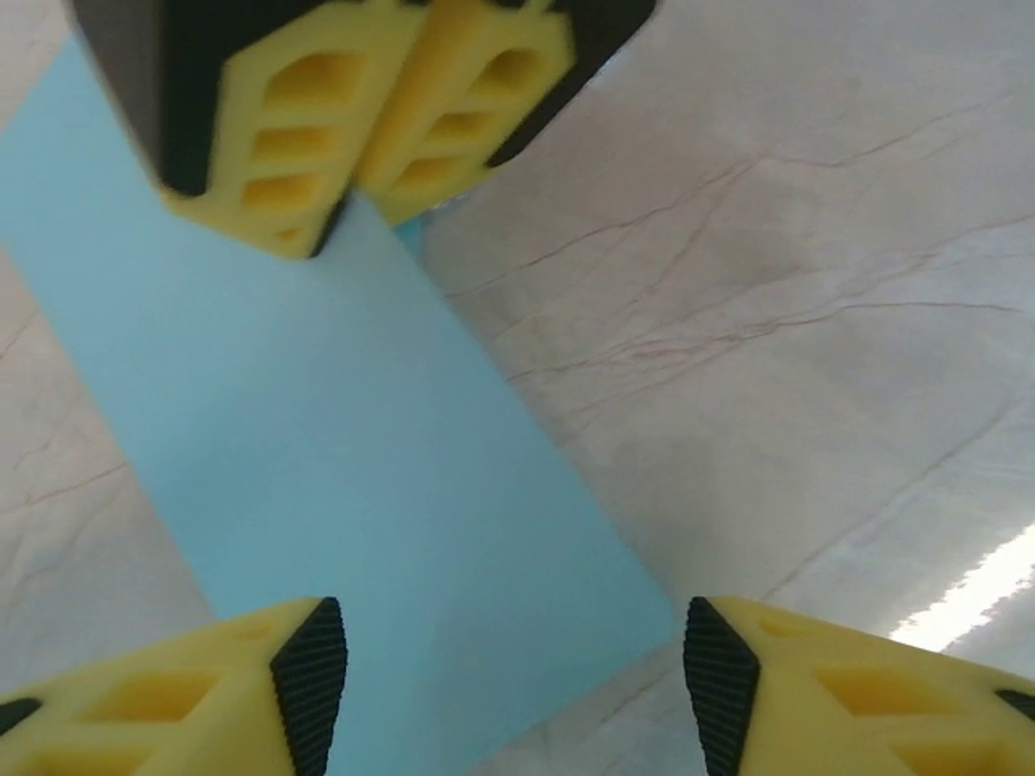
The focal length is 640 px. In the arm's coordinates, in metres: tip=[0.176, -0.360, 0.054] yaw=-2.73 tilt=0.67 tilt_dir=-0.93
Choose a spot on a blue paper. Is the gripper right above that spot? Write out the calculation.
Blue paper: pixel (317, 429)
Spot straight below the gripper: (535, 607)
Offset right in the image ≈ -0.043 m
Offset up in the image ≈ 0.034 m
Image right, in the arm's axes = (cos(yaw), sin(yaw)) = (cos(-2.73), sin(-2.73)) = (-0.916, -0.400)
Image up, in the arm's axes = (-sin(yaw), cos(yaw)) = (0.400, -0.916)
Move = offset right * image right + offset up * image up = -0.043 * (-0.916, -0.400) + 0.034 * (0.400, -0.916) = (0.053, -0.014) m
New position = tip + move = (0.176, -0.360) + (0.053, -0.014) = (0.229, -0.374) m
Distance to move = sqrt(0.053^2 + (-0.014)^2) = 0.055 m
Lined up (within 0.02 m)? 0.055 >= 0.02, so no
